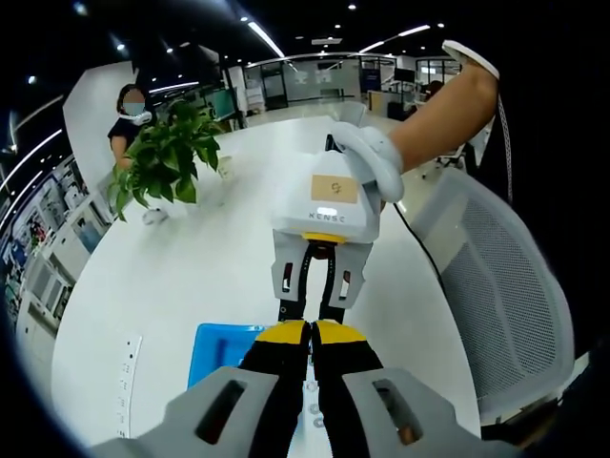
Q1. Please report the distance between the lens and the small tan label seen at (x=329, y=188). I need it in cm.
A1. 10.7 centimeters

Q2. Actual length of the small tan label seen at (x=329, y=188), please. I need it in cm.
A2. 2.4 centimeters

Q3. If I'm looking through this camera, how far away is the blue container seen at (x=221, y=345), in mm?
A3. 254 millimeters

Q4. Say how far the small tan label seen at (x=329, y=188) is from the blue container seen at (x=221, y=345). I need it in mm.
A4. 290 millimeters

